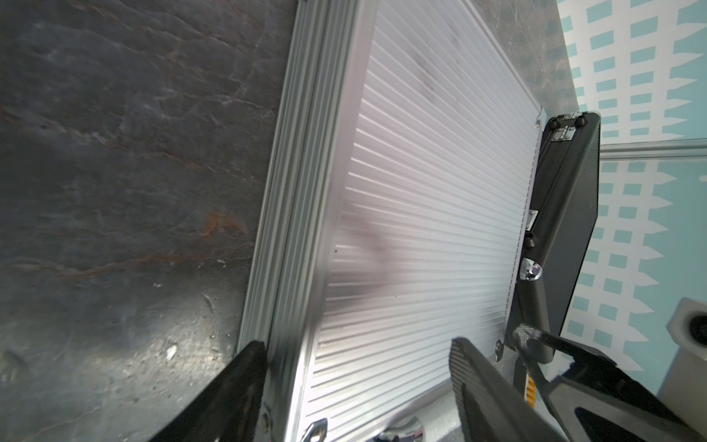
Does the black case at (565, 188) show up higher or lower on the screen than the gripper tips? higher
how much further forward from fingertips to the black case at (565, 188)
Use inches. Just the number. 8.5
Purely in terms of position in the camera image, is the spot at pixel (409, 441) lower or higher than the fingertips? lower
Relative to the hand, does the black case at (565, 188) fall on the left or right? right
